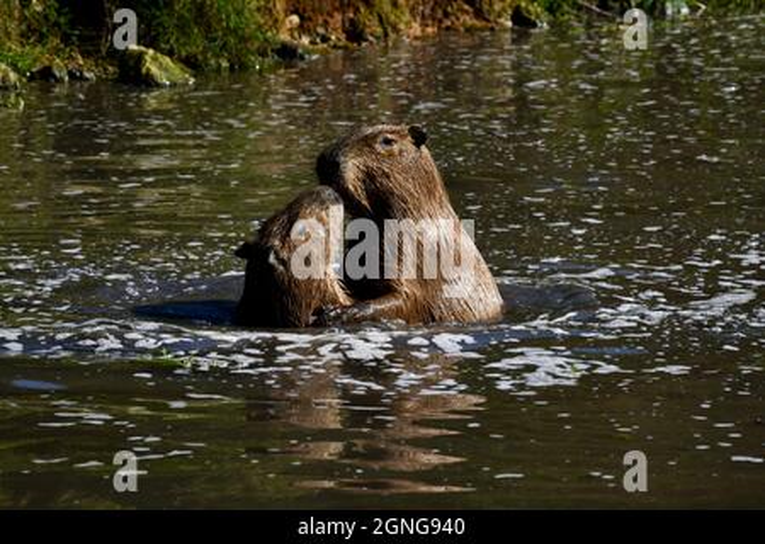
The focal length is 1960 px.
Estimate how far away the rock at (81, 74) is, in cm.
2101.6
